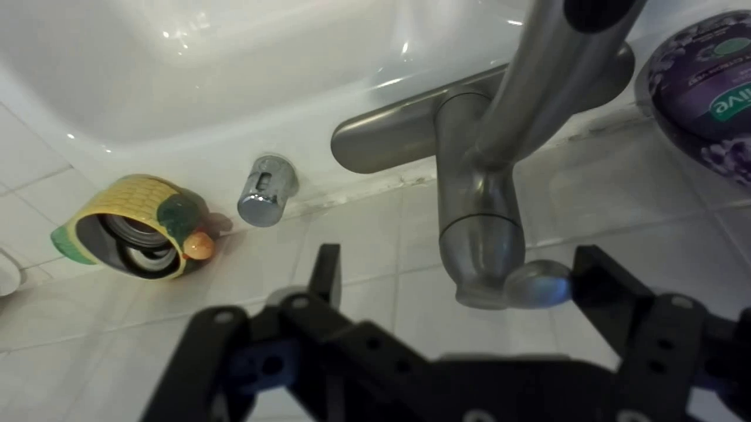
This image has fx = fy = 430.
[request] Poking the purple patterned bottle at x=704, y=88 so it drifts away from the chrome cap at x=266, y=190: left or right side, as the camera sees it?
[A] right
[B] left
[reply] B
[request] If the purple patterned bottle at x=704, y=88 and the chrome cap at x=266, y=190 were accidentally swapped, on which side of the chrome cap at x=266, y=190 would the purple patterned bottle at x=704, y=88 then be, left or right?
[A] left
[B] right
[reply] A
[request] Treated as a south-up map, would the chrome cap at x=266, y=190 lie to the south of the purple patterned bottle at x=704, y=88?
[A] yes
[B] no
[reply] B
